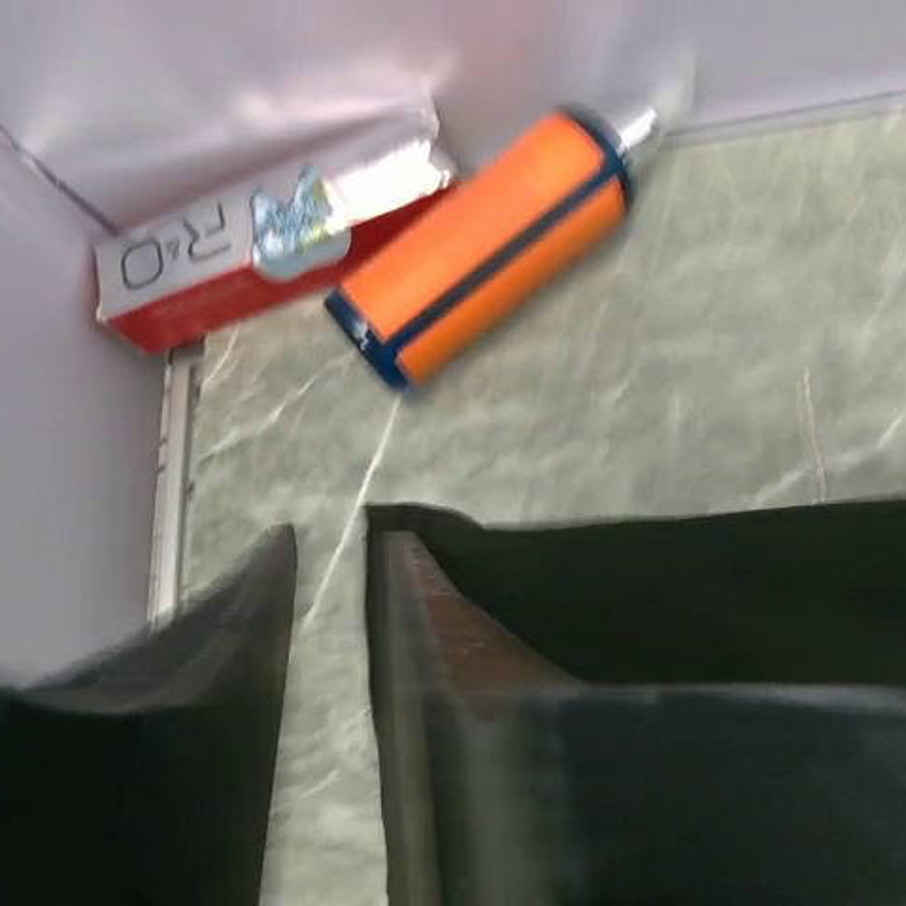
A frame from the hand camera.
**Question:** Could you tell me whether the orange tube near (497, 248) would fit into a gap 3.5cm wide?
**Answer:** no

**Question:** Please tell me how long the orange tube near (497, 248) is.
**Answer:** 13.7cm

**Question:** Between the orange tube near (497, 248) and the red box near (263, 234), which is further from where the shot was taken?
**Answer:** the red box

